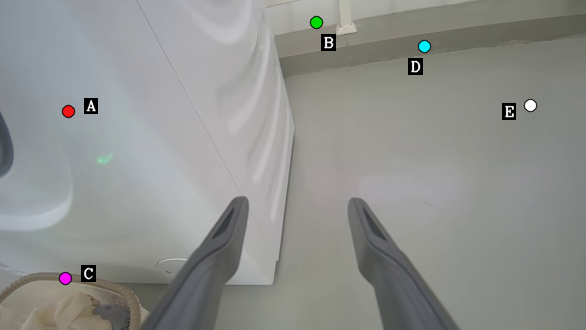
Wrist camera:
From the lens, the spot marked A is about 0.176 metres away.
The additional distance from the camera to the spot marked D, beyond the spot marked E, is 0.255 metres.
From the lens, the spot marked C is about 0.352 metres away.
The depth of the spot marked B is 1.065 metres.
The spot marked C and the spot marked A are 0.328 metres apart.
